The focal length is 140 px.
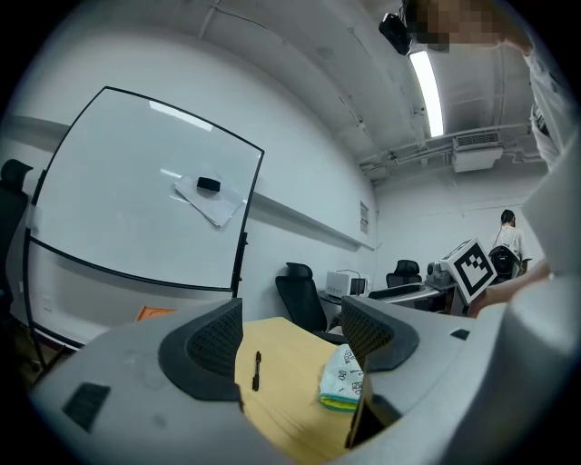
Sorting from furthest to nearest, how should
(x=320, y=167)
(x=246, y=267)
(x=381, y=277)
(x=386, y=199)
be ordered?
(x=386, y=199) > (x=381, y=277) > (x=320, y=167) > (x=246, y=267)

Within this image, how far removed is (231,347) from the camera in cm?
6.4

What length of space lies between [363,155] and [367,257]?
1.929 meters

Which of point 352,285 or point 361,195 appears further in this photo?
point 361,195

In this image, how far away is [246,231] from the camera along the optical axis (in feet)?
3.381

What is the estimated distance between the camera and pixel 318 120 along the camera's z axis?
160.6cm

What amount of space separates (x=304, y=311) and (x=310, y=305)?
0.104 meters

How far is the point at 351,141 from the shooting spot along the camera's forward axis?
1.957m

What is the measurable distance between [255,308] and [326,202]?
4.223 ft

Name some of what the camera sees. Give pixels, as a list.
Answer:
- black pen (257, 371)

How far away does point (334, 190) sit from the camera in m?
1.658

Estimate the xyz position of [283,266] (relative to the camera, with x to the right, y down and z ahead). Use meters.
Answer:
(-0.070, 0.313, 1.240)

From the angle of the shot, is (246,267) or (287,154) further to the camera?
(287,154)

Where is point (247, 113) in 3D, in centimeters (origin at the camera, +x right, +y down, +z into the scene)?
(-36.8, -99.6, 90.5)

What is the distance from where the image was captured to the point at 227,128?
2.625 feet

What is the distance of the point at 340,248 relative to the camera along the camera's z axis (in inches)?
75.49

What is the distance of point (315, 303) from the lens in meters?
1.153

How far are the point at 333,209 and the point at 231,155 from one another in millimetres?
1259
